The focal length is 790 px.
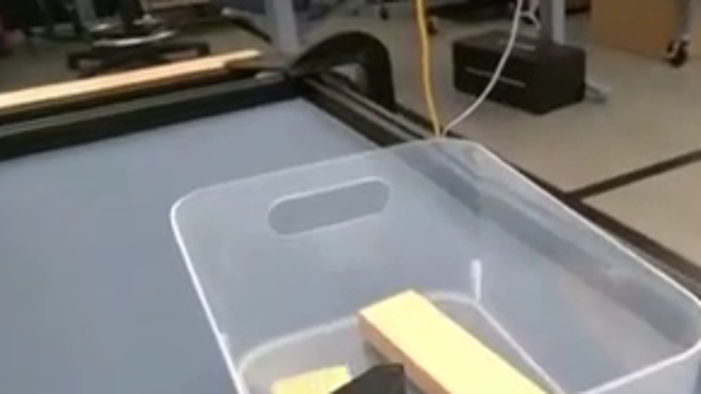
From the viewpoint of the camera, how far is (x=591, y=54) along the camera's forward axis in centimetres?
363.8

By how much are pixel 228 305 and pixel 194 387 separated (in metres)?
0.038

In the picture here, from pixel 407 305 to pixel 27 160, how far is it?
0.390 m

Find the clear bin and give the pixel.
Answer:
(470, 281)

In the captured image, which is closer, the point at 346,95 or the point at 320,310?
the point at 320,310

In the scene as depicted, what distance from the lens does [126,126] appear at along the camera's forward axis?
672 mm

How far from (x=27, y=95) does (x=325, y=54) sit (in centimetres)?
25.6

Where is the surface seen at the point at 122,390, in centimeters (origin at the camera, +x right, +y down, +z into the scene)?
(-9.7, 8.6, 36.5)

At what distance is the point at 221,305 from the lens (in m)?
0.359

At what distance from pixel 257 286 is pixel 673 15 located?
340.2 cm

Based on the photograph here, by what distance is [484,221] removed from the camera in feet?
1.218

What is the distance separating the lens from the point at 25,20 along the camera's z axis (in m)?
4.028

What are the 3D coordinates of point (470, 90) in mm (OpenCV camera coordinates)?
(499, -435, 3232)

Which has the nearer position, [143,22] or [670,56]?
[670,56]

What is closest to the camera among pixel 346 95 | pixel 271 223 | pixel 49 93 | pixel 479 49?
pixel 271 223

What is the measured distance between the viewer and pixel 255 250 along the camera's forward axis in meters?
0.363

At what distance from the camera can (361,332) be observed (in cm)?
37.8

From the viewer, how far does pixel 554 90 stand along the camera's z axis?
3017 mm
